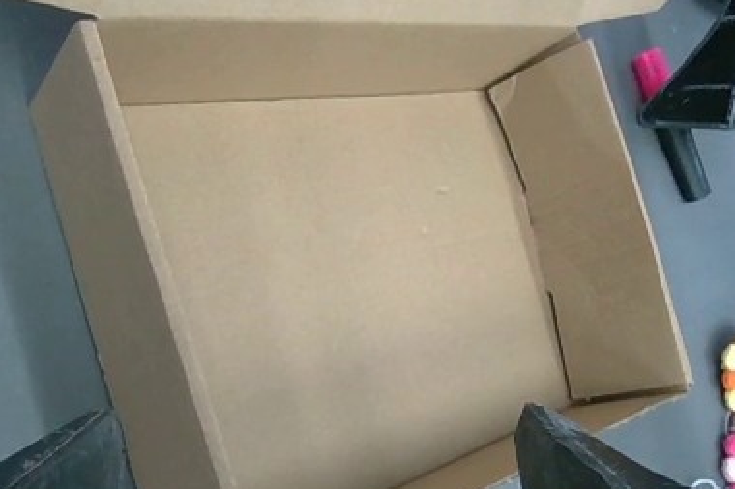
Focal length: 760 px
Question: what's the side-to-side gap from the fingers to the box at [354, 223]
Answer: 1.7 centimetres right, approximately.

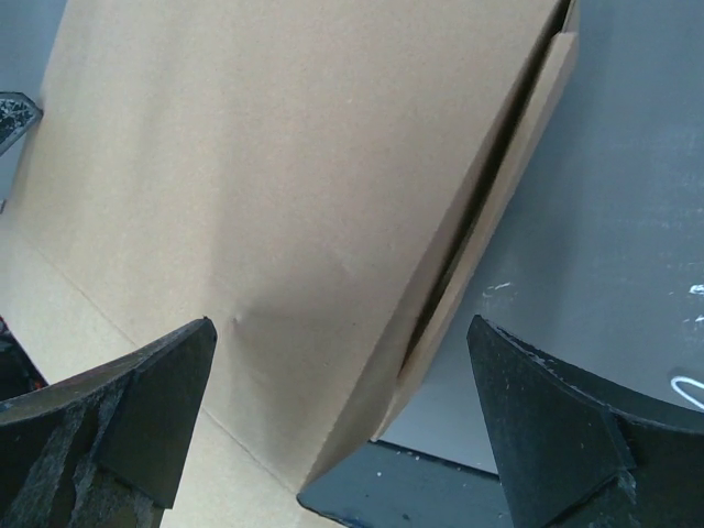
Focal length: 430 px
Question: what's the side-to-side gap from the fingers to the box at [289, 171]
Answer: 1.8 centimetres left, approximately.

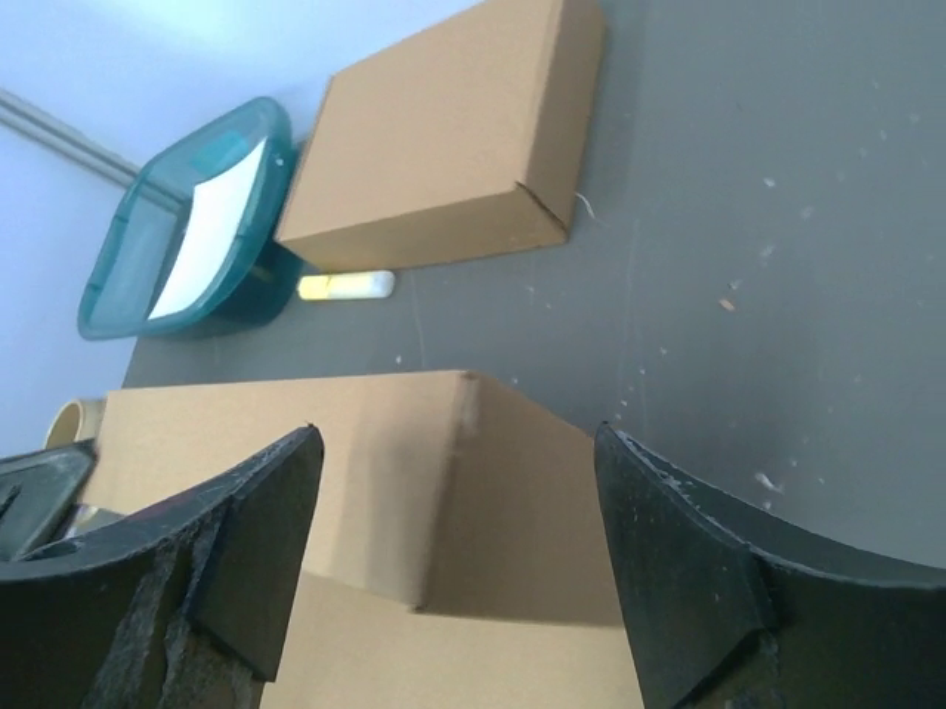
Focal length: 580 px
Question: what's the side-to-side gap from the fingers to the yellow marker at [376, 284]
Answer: 7.6 centimetres left, approximately.

